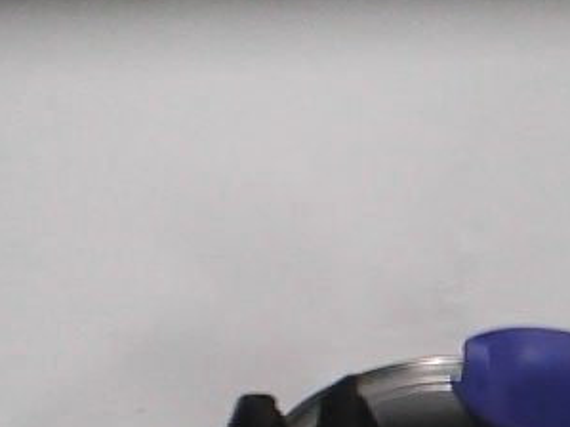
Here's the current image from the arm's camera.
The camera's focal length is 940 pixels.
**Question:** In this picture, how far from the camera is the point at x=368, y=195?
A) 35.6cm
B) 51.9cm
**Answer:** B)

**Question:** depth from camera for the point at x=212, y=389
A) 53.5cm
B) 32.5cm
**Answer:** A)

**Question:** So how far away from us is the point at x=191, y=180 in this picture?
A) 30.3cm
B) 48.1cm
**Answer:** B)

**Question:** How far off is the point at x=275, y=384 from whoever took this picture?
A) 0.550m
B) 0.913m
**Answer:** A)

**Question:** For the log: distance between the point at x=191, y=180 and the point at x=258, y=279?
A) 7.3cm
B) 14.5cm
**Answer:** A)

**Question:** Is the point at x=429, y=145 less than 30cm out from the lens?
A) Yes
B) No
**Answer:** B)

